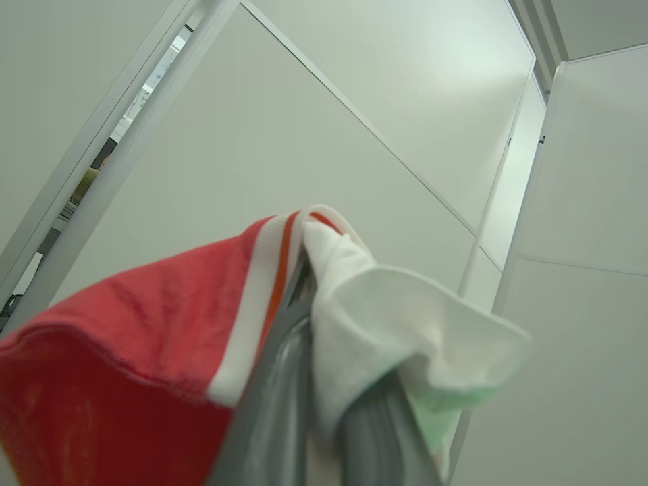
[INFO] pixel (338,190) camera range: 78.5 cm.
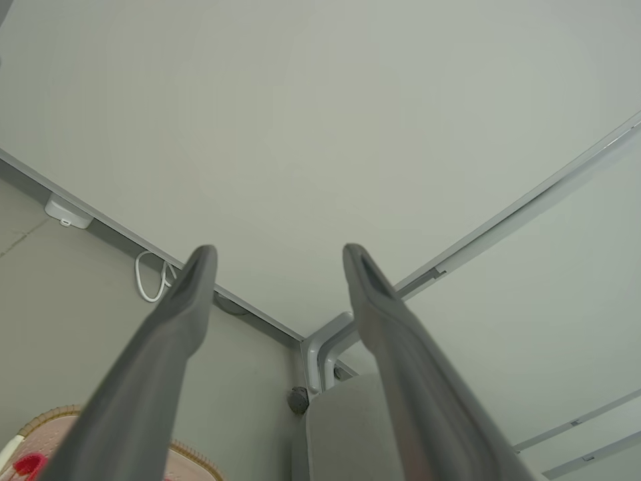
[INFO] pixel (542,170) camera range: 74.9 cm.
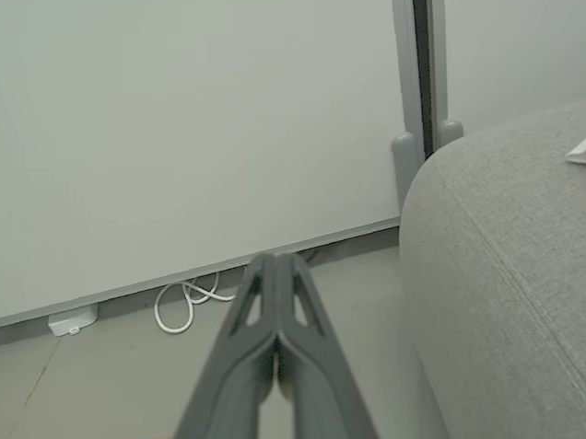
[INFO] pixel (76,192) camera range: 75.4 cm.
